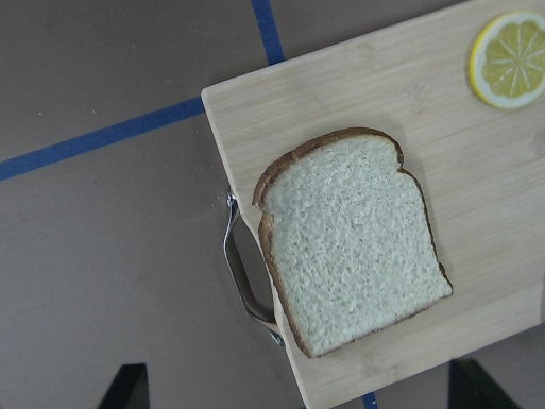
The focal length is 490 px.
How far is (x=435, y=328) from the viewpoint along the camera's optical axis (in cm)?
35.5

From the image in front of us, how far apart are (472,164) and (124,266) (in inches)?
9.09

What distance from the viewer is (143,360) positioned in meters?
0.331

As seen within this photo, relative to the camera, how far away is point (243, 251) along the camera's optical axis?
32.2 cm

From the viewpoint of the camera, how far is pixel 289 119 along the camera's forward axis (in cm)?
28.5

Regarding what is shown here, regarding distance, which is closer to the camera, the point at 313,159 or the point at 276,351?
the point at 313,159

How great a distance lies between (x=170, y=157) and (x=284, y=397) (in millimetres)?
197

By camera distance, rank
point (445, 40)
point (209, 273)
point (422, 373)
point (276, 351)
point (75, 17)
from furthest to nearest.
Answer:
point (422, 373) > point (276, 351) > point (209, 273) > point (445, 40) > point (75, 17)

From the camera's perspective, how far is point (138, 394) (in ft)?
0.439

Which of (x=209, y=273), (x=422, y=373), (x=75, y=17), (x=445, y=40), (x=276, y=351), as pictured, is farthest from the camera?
(x=422, y=373)

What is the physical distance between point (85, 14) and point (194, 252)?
153mm

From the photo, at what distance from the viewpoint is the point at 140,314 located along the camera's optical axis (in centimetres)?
32.0

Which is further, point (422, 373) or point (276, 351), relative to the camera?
point (422, 373)

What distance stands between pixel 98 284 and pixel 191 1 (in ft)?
0.588

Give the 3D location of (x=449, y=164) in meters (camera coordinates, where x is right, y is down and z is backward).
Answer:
(0.113, -0.026, -0.316)

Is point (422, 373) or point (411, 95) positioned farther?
point (422, 373)

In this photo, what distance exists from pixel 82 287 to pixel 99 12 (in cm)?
16.4

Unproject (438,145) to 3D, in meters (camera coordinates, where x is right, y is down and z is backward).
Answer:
(0.104, -0.037, -0.309)

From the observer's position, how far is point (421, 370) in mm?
364

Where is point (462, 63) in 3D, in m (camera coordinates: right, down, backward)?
(0.114, -0.085, -0.296)

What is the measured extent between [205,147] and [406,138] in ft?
0.405

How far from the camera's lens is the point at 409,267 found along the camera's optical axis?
318 mm

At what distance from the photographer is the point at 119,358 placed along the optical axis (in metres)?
0.327
